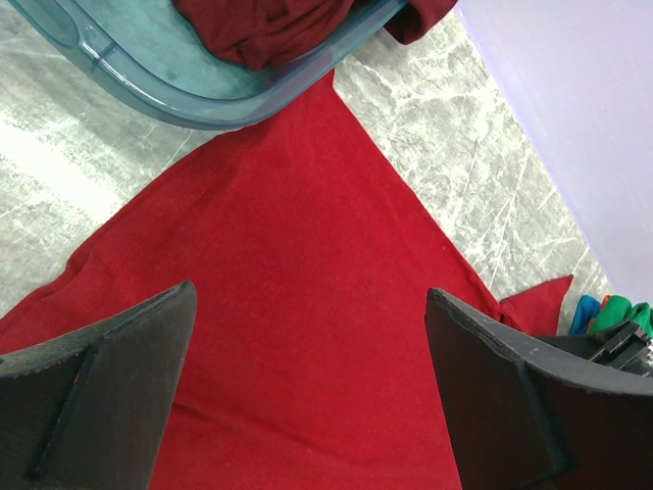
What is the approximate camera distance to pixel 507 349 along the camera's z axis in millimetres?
87

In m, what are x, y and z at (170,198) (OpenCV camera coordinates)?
(-0.112, -0.036, 0.290)

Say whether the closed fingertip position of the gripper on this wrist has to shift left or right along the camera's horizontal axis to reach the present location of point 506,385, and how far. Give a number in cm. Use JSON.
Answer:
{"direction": "right", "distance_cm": 4.4}

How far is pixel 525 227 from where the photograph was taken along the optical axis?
565 millimetres

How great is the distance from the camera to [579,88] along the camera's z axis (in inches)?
18.77

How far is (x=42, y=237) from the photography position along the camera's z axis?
0.249 m

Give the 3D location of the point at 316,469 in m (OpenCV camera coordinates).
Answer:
(-0.008, 0.203, 0.365)

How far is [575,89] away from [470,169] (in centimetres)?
15.8

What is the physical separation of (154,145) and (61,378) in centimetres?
24.4

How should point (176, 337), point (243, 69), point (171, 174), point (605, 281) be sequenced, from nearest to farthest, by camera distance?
point (176, 337) → point (171, 174) → point (243, 69) → point (605, 281)

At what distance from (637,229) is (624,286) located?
0.172 meters

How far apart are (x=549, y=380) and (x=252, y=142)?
29.5 centimetres

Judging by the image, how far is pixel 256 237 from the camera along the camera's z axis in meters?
0.330

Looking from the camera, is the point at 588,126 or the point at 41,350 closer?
the point at 41,350

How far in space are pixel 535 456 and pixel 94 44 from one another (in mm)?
235

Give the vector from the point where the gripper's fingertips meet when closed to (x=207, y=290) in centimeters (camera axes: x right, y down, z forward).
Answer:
(-8.4, 1.5, 15.7)

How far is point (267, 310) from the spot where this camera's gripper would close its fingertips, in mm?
194

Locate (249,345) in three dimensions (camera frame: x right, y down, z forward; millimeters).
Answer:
(-62, 80, 327)

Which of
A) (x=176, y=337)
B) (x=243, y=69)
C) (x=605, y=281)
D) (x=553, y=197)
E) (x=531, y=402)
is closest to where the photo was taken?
(x=531, y=402)

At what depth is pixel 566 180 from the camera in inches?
23.48

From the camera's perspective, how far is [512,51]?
48.2 centimetres

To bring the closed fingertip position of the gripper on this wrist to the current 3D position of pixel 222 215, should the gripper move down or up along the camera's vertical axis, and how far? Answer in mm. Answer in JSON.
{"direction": "up", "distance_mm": 42}

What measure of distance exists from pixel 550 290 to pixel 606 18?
14.09 inches

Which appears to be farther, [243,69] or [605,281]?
[605,281]

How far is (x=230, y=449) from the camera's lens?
1.041 ft

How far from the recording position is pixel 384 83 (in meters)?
0.410

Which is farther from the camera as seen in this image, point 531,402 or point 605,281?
point 605,281
